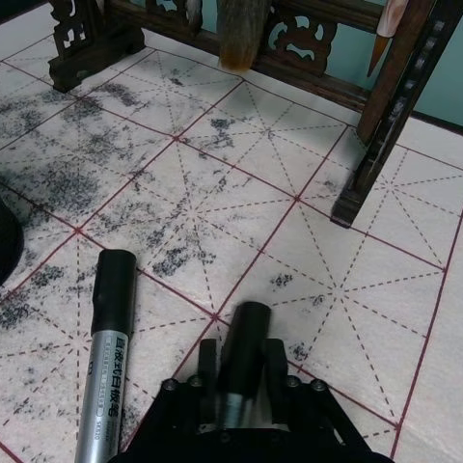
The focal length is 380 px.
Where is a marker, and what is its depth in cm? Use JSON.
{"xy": [115, 279], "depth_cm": 19.0}
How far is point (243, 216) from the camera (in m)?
0.24
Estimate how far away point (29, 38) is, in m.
0.36
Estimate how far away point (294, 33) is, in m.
0.23
